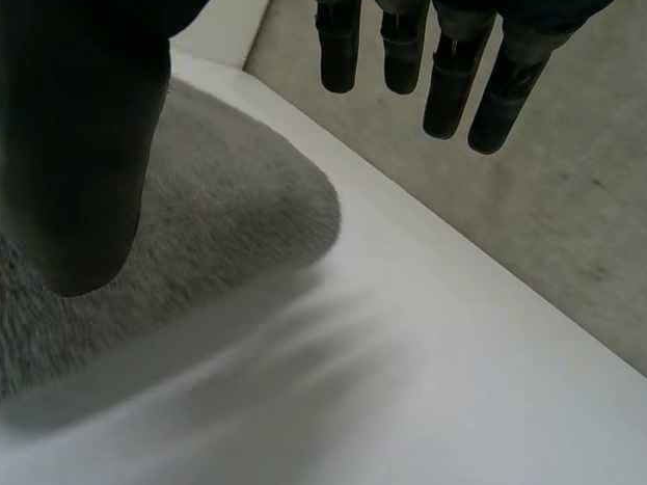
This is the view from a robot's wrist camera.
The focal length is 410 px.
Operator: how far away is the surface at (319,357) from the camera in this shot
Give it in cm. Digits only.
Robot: 27.7
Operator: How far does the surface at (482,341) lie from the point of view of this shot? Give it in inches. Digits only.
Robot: 15.7
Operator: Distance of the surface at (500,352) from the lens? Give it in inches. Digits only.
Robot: 15.6
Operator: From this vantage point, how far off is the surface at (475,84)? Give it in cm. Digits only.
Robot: 62.0
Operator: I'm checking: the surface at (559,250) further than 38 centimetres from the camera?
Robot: yes
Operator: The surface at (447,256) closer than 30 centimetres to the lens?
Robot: no
